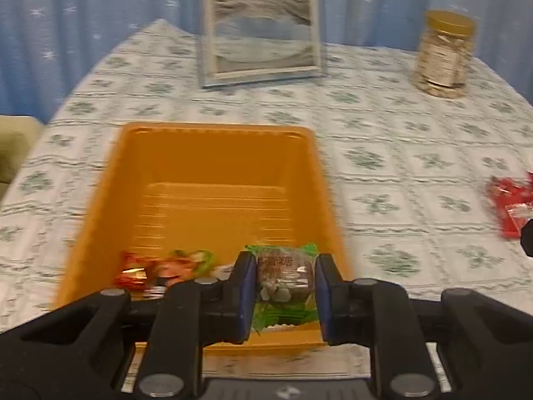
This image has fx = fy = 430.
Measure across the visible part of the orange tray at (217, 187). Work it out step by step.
Actual size ≈ 21.5 cm
Edge pixels: (86, 215), (327, 192)
Size in the image = √((327 - 86)² + (215 - 192)²) = 242 px
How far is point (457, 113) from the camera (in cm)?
68.3
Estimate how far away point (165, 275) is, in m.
0.333
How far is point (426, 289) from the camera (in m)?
0.380
